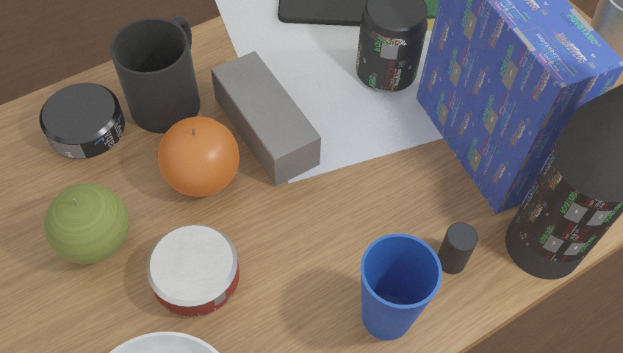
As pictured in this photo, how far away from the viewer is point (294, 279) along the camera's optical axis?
63.9cm

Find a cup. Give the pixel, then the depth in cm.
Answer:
(397, 282), 60.6 cm

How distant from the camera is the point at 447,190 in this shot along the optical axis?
2.290 feet

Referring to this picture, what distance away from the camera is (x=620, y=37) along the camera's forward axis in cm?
72.0

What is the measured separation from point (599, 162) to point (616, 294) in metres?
0.948

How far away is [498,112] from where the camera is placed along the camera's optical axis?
1.998 feet

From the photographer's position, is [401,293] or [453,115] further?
[453,115]

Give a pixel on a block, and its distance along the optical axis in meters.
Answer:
[267, 118], 0.679 meters

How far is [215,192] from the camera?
663 millimetres

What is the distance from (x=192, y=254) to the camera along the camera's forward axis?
24.14 inches

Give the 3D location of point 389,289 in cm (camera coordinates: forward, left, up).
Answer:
(61.9, -7.4, -10.7)

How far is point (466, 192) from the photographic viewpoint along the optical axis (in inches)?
27.46

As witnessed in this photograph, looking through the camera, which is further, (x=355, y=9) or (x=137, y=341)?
(x=355, y=9)

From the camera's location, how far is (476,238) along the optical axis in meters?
0.606

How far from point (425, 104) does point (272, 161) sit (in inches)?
7.99

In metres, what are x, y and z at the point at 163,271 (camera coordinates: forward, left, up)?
(0.603, 0.137, -0.088)

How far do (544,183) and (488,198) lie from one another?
0.124 metres

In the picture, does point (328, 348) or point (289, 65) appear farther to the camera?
point (289, 65)

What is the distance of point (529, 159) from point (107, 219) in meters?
0.393
